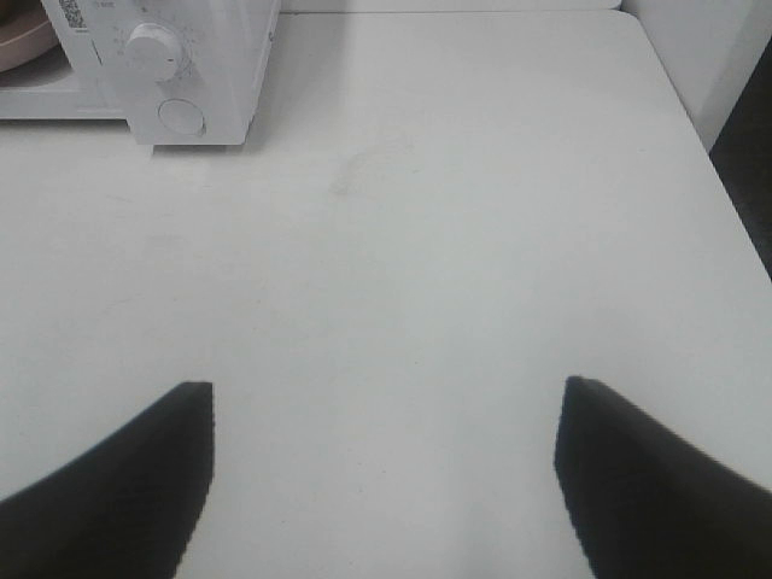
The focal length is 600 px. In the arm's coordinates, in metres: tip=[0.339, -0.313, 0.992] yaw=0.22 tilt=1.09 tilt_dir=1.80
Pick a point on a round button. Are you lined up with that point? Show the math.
Round button: at (181, 115)
Spot straight below the gripper: below the picture
Gap right in the picture ≈ -0.153 m
Gap up in the picture ≈ 0.342 m
Picture right, in the arm's axes = (cos(yaw), sin(yaw)) = (cos(0.22), sin(0.22)) = (0.976, 0.218)
Picture up, in the arm's axes = (-sin(yaw), cos(yaw)) = (-0.218, 0.976)
Move = gap right × picture right + gap up × picture up = -0.153 × (0.976, 0.218) + 0.342 × (-0.218, 0.976) = (-0.224, 0.300) m
Target = tip + move = (0.339, -0.313) + (-0.224, 0.300) = (0.115, -0.013) m
Distance to move = √((-0.224)² + 0.300²) = 0.374 m
Lined up (within 0.02 m)? 0.374 ≥ 0.02, so no
